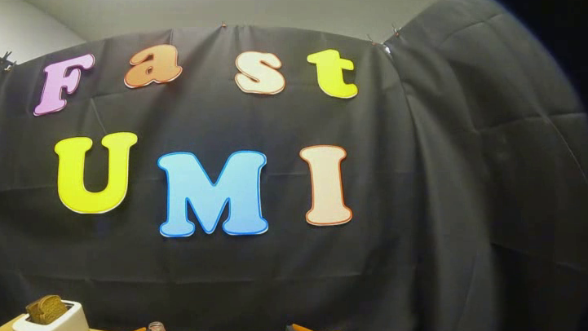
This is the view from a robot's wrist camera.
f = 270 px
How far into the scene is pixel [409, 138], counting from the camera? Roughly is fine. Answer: The depth is 96 centimeters.
